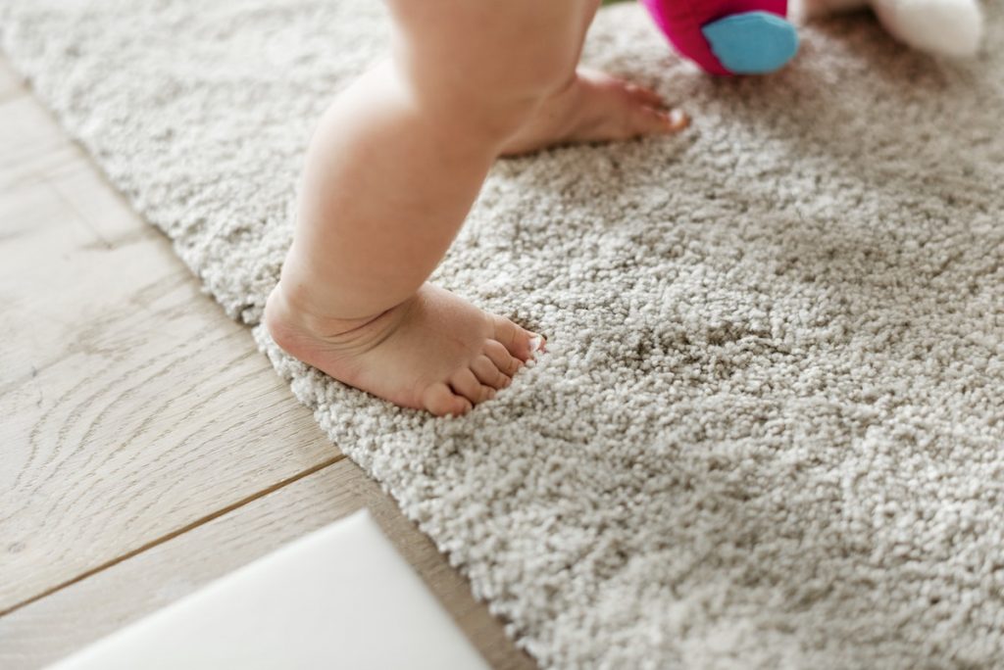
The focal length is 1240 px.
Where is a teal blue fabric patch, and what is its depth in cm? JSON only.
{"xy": [752, 42], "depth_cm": 66.8}
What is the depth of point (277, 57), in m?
0.746
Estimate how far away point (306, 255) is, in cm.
53.4
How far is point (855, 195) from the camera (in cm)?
64.8
